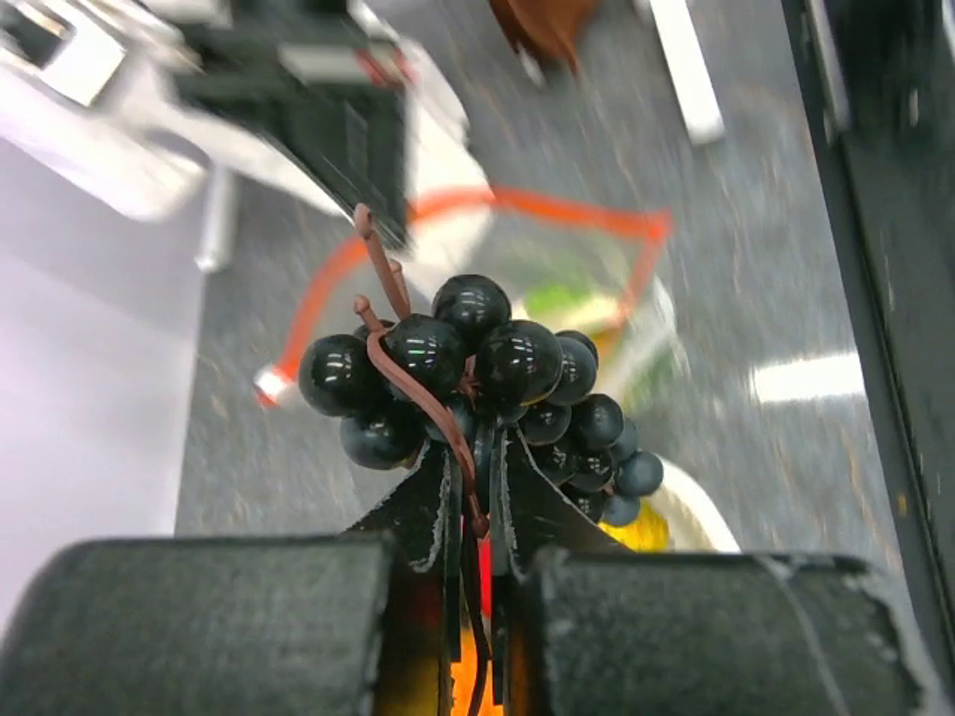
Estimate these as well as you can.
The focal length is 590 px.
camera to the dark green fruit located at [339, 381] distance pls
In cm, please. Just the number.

12

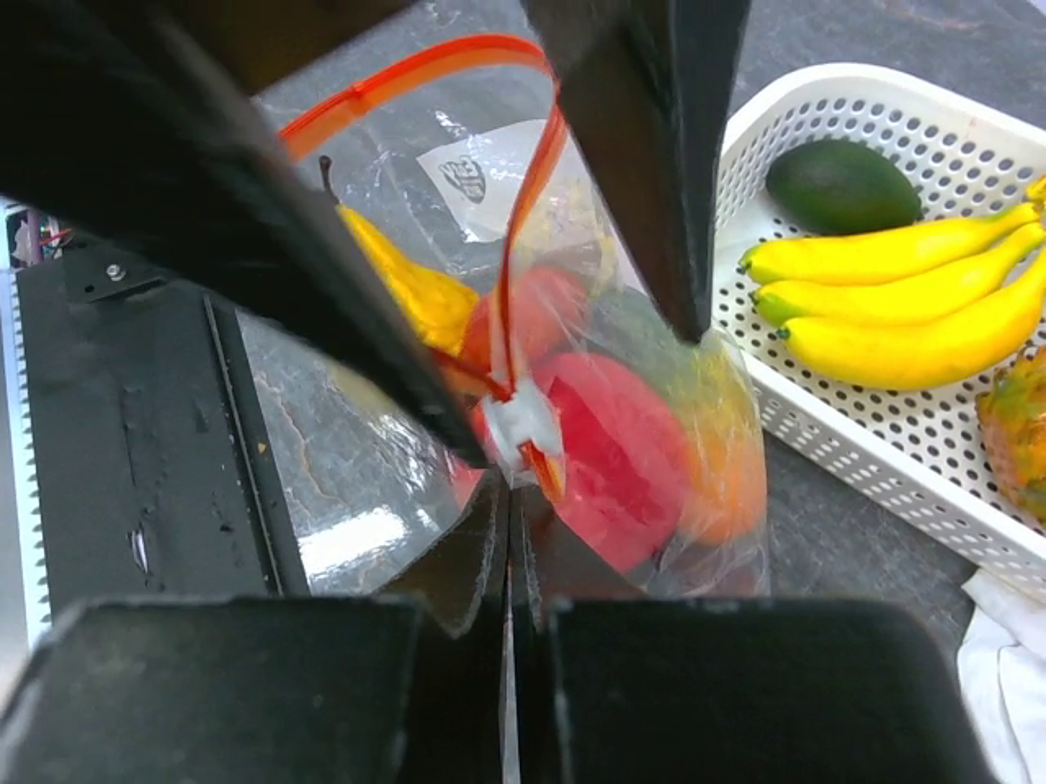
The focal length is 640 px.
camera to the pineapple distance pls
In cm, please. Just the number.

32

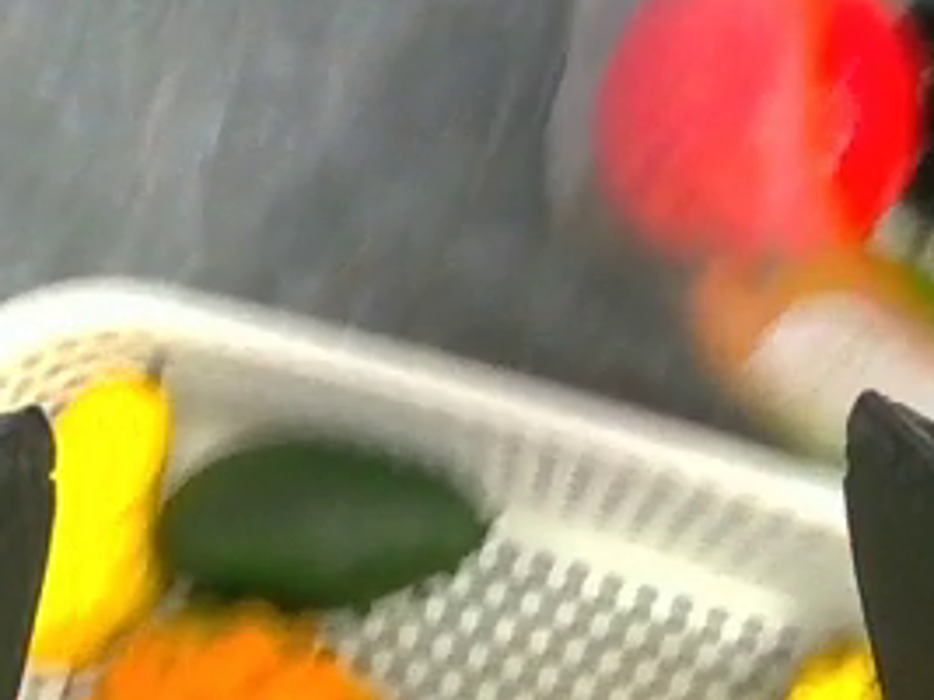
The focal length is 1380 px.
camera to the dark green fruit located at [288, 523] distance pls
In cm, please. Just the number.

41

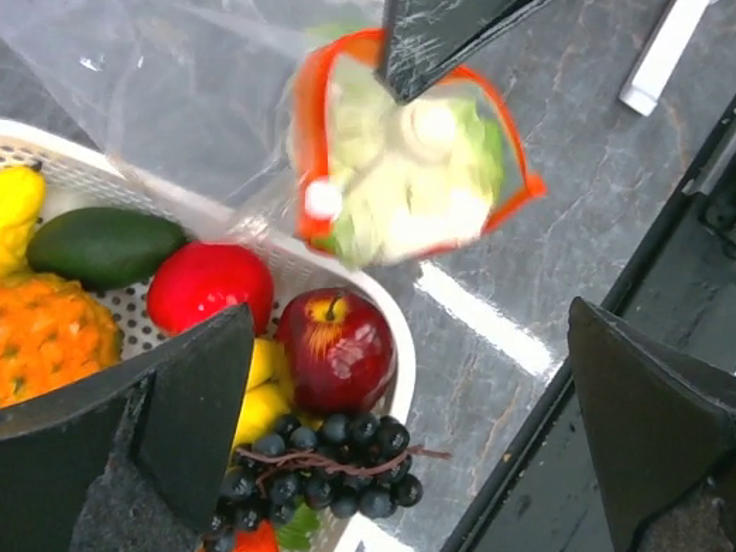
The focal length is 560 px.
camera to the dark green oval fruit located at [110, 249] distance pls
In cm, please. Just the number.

37

